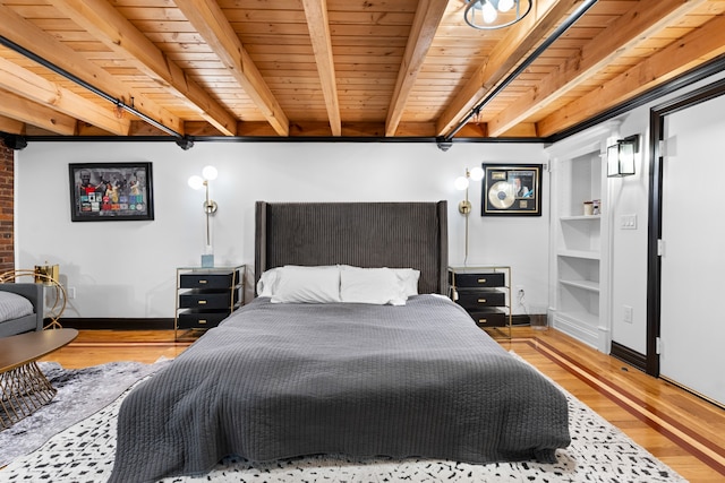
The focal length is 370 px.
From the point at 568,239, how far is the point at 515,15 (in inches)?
122

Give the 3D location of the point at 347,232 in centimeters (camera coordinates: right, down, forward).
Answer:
(-16, -10, 395)

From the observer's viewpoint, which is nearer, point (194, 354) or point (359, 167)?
point (194, 354)

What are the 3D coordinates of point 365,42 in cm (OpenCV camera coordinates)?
(2, -132, 246)

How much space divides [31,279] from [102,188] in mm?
1346

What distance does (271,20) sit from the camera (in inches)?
87.4

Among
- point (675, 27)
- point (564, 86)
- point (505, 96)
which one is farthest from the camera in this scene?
point (505, 96)

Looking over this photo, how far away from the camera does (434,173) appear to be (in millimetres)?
4387

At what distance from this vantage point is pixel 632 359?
3207 millimetres

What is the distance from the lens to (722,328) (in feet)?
8.12

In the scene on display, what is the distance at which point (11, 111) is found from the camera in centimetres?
331

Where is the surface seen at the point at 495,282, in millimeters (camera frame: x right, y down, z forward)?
(1450, 444, 4055)

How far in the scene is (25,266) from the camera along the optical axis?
4.27 meters

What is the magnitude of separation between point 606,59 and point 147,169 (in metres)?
4.44

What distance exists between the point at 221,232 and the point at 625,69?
4172 mm

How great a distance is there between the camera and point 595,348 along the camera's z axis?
12.0ft

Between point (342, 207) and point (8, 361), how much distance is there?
2.80m

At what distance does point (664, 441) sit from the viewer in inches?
82.0

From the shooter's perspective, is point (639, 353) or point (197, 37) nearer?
point (197, 37)

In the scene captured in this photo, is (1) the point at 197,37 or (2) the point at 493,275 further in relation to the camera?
(2) the point at 493,275

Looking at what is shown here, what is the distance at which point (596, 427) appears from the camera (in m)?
2.22

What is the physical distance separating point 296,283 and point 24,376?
2.00 meters

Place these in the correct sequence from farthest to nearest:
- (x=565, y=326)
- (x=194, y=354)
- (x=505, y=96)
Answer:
(x=565, y=326)
(x=505, y=96)
(x=194, y=354)
